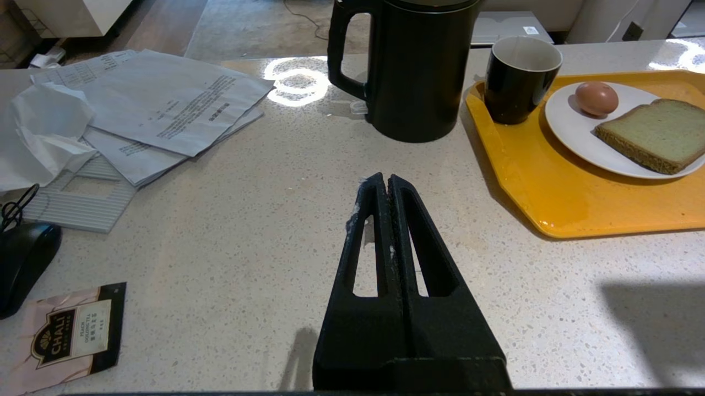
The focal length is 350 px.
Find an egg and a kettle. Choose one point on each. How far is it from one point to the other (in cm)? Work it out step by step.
Egg: pixel (596, 95), depth ≈ 50.0 cm
Kettle: pixel (410, 92), depth ≈ 45.1 cm
Offset in the image plane ≈ 27.6 cm
Depth offset = 50.0 - 45.1 = 4.9 cm
Total distance = √(offset in the image plane² + depth offset²) = √(27.6² + 4.9²) = 28.0 cm
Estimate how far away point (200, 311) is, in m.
0.360
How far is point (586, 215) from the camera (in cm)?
42.2
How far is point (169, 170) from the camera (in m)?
0.482
